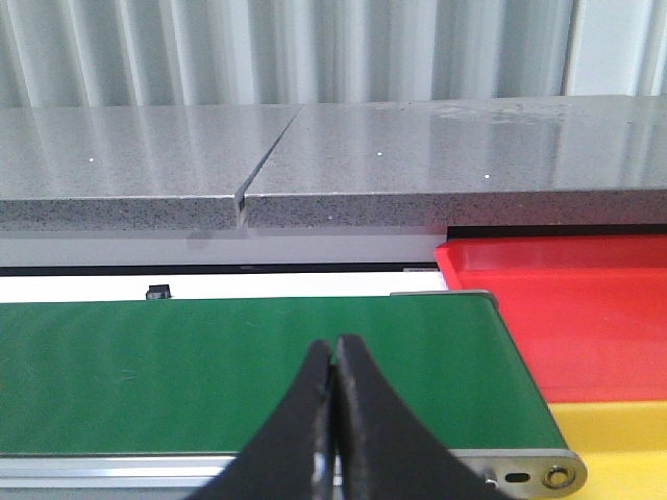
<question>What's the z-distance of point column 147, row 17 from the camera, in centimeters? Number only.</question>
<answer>96.5</answer>
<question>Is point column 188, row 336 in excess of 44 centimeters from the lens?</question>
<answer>No</answer>
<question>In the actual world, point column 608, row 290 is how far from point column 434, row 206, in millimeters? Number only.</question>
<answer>184</answer>
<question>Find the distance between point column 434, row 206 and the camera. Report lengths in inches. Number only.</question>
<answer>20.1</answer>
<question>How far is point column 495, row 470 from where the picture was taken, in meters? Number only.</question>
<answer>0.239</answer>
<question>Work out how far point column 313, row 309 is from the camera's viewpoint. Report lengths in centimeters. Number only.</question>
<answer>35.8</answer>
